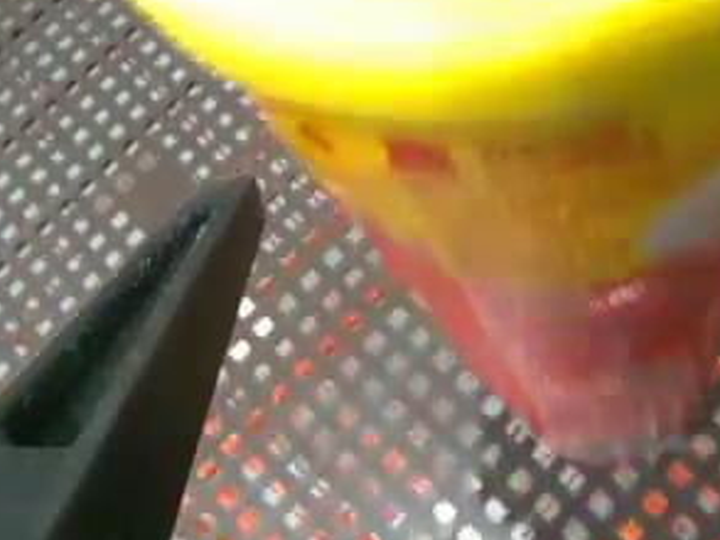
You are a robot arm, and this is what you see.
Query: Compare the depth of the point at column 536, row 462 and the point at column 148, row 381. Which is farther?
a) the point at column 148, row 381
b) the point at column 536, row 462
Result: b
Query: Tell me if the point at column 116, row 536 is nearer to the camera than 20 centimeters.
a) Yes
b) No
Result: a
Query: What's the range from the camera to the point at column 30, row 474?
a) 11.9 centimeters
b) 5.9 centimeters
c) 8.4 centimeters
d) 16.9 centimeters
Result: c
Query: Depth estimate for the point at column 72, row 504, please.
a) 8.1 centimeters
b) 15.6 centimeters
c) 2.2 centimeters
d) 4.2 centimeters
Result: a
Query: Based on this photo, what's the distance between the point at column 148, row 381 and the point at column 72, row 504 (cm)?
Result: 1.9 centimeters.
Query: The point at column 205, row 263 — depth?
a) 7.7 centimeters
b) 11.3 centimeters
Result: b
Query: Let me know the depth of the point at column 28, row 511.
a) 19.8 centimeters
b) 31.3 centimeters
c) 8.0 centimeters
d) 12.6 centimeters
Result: c
